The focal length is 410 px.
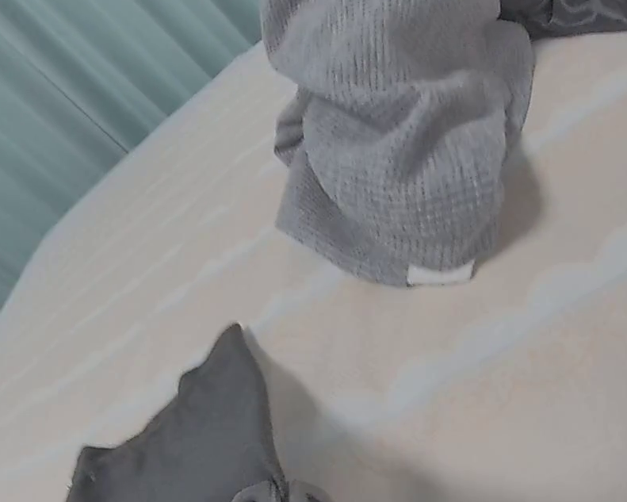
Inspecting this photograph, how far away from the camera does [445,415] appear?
0.124 meters

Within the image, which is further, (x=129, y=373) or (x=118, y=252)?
(x=118, y=252)

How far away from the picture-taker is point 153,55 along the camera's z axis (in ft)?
3.850

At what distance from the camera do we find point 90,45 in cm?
113.6

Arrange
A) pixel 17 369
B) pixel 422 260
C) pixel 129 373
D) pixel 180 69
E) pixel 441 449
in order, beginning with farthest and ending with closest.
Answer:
pixel 180 69
pixel 17 369
pixel 129 373
pixel 422 260
pixel 441 449

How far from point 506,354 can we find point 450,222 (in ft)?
0.153

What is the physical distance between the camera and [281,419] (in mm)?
160

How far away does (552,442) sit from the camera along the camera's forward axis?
0.327 feet

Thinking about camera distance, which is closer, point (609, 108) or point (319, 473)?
point (319, 473)

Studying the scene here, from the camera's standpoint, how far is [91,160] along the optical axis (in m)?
1.423

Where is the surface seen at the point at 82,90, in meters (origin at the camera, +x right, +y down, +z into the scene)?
(-0.778, -0.562, 1.230)

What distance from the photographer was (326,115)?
0.567 feet

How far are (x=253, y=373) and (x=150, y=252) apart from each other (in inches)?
10.03

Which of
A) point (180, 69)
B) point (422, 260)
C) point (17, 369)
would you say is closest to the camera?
point (422, 260)

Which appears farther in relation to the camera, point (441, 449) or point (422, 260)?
point (422, 260)

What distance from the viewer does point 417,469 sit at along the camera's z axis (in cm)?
11.7

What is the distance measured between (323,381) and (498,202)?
95mm

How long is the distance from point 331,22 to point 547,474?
183 mm

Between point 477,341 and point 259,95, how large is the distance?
450 millimetres

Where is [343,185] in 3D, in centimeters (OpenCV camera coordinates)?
(1.1, -2.4, 15.1)

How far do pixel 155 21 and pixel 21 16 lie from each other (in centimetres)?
48.7

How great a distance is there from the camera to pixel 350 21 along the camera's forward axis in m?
0.158

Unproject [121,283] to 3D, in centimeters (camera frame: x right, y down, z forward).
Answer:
(-18.9, 3.1, 37.6)
